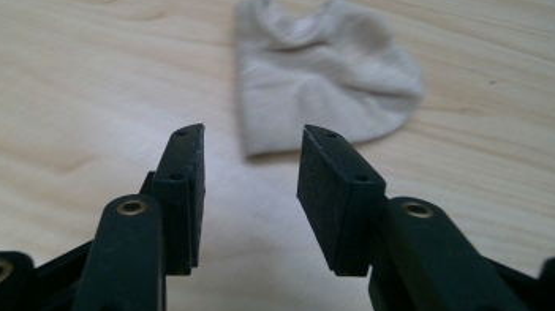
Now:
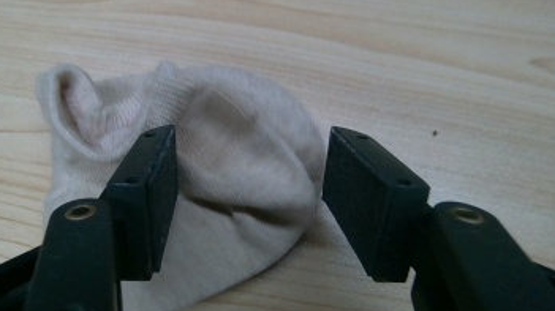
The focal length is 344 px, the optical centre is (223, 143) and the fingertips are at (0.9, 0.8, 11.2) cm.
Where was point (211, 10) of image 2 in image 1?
out of view
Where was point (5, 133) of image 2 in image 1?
[194, 42]
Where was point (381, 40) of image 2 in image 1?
[454, 25]
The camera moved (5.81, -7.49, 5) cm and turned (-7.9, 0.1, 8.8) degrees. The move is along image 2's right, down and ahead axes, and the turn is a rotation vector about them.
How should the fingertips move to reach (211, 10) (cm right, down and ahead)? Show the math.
Match in image 1: out of view, so can't triangulate
Depth ≈ 14.8 cm
Right of the camera = (x - centre x) · depth / focal length = (211 - 223) · 14.8 / 344 = -0.5 cm
Down from the camera = (y - centre y) · depth / focal length = (10 - 143) · 14.8 / 344 = -5.7 cm
From the fingertips = (right, down, depth) - fingertips = (-0.5, -5.7, 14.8) - (0.9, 0.8, 11.2) = (-1.4, -6.5, 3.6) cm
Between the fingers? no
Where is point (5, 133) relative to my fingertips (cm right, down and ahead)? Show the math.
Match in image 1: (194, 42)
Lens distortion: small
With the camera's turn undone = (194, 42) rotated by (7.9, -0.1, -8.8) degrees = (172, -6)
Shift in x = 172 - 5 = 167 px
Pixels from centre = 172 - 223 = -51 px
Depth = (focal length · move right - pixels from centre · move ahead) / shift = (344 · 5.81 - (-51) · 5) / 167 = (1998.64 - (-255)) / 167 = 2253.64 / 167 = 13.5 cm
Right of the camera = (x - centre x) · depth / focal length = (5 - 223) · 13.5 / 344 = -8.6 cm
Down from the camera = (y - centre y) · depth / focal length = (133 - 143) · 13.5 / 344 = -0.4 cm
From the fingertips = (right, down, depth) - fingertips = (-8.6, -0.4, 13.5) - (0.9, 0.8, 11.2) = (-9.5, -1.2, 2.3) cm
Between the fingers? no
